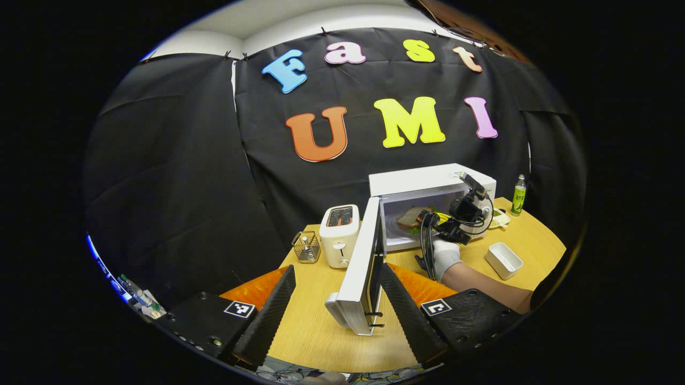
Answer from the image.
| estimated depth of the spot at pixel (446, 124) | 0.699 m |
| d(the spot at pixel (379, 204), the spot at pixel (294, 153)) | 0.552 m |
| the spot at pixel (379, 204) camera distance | 0.421 m |
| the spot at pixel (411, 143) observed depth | 0.758 m |
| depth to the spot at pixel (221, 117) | 0.598 m |
